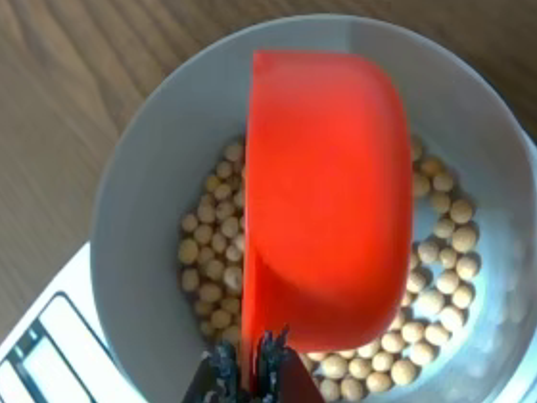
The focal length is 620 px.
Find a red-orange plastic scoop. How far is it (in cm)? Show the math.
Location: (328, 162)
Endpoints: (325, 350), (331, 54)
Span in pixels = sqrt((331 - 325)**2 + (350 - 54)**2) = 296 px
True span ~ 5.6 cm
Depth = focal length * true span / span in pixels = 620 * 5.6 / 296 = 11.7 cm
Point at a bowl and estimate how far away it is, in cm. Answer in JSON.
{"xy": [188, 119], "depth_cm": 19.6}
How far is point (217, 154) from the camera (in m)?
0.212
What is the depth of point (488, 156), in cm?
16.1
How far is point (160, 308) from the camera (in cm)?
19.3
